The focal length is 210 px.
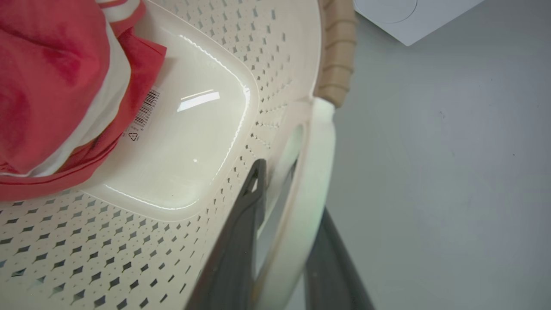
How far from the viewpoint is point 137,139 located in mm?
220

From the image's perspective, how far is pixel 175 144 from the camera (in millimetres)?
224
